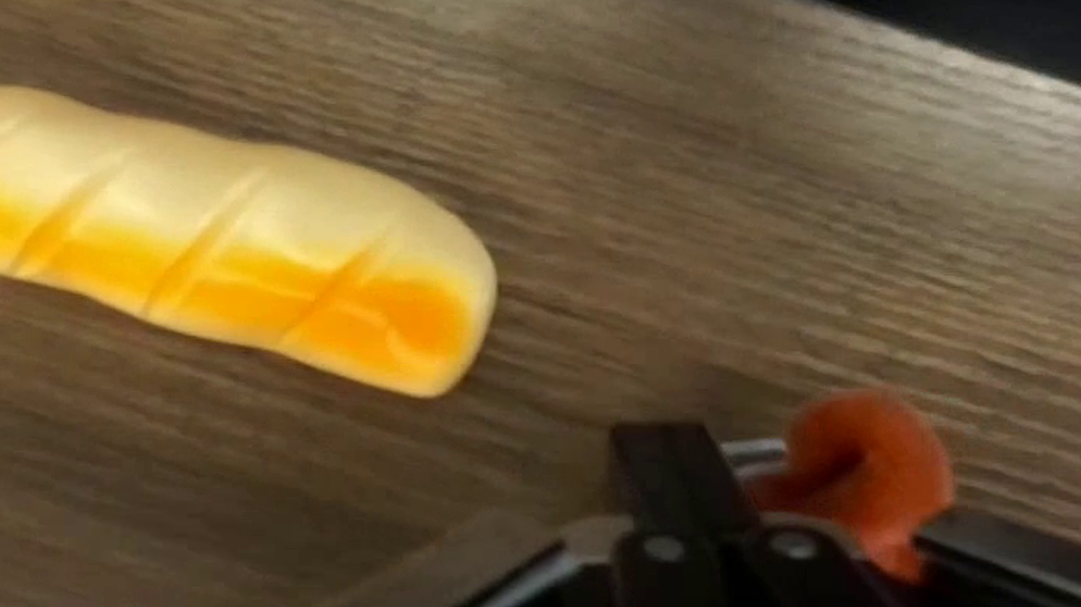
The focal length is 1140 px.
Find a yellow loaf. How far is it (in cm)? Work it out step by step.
Pixel: (185, 237)
Opposite edges: (155, 325), (209, 134)
Size in the image = sqrt((209 - 155)^2 + (325 - 134)^2) = 198 px
Actual size: about 3.2 cm
Distance = focal length * actual size / size in the image = 1140 * 3.2 / 198 = 18.4 cm
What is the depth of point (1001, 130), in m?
0.193
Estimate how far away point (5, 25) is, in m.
0.196
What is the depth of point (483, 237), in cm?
20.0
